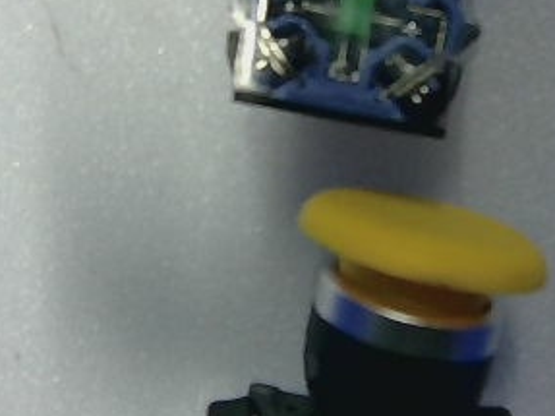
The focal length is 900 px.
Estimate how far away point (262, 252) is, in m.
0.168
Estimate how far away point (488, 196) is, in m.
0.167
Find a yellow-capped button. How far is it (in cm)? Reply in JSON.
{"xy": [410, 238], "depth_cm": 13.6}
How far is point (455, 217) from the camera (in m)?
0.154
